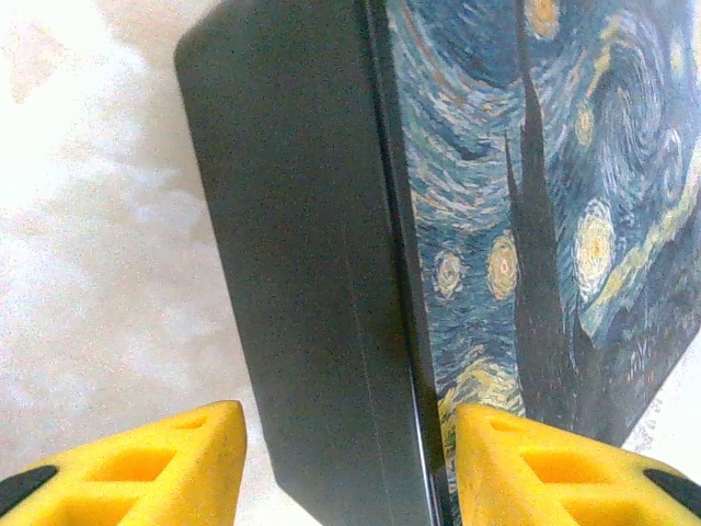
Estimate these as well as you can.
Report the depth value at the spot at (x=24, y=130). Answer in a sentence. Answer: I'd say 10.9 centimeters.
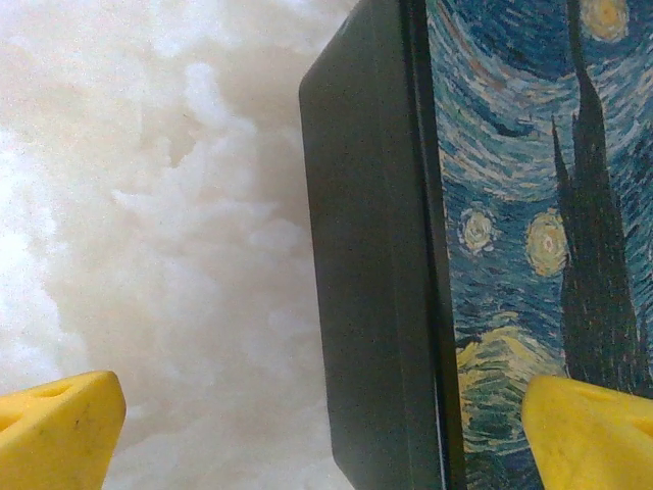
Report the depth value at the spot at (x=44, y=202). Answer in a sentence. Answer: I'd say 13.6 centimeters.
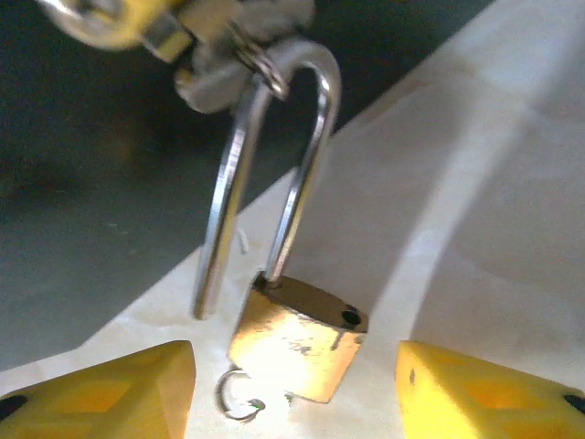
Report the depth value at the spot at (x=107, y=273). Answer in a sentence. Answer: I'd say 10.3 centimeters.
